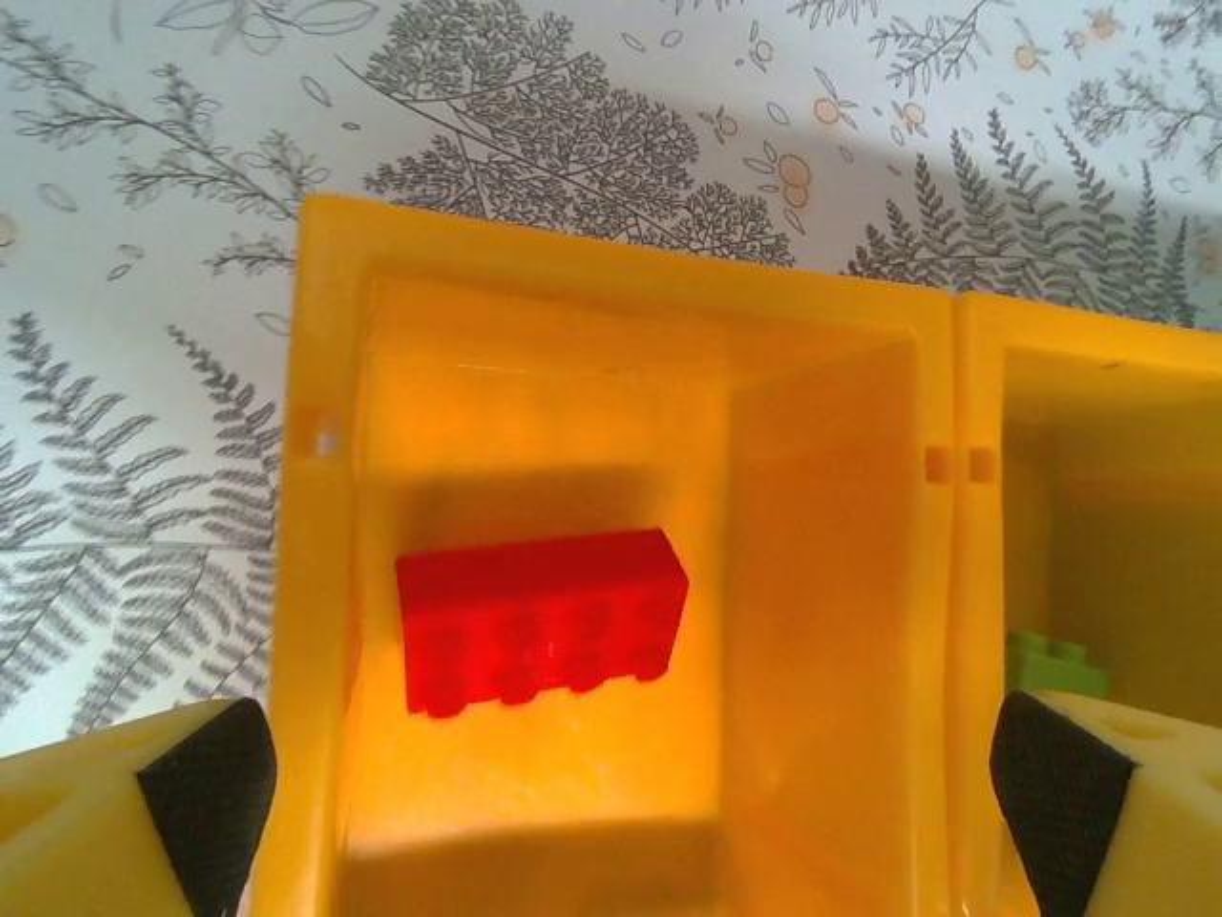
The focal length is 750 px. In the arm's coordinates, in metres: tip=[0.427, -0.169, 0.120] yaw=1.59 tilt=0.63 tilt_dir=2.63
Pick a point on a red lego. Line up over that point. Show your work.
Red lego: at (541, 616)
Going straight down, the gripper lands at: (517, 648)
Gap right in the image ≈ 0.005 m
Gap up in the image ≈ 0.006 m
Image right, in the arm's axes = (cos(yaw), sin(yaw)) = (cos(1.59), sin(1.59)) = (-0.019, 1.000)
Image up, in the arm's axes = (-sin(yaw), cos(yaw)) = (-1.000, -0.019)
Move = gap right * image right + gap up * image up = 0.005 * (-0.019, 1.000) + 0.006 * (-1.000, -0.019) = (-0.006, 0.005) m
Goal = tip + move = (0.427, -0.169) + (-0.006, 0.005) = (0.421, -0.164) m
Distance to move = sqrt((-0.006)^2 + 0.005^2) = 0.008 m
Lined up already (within 0.02 m)? 0.008 < 0.02, so yes
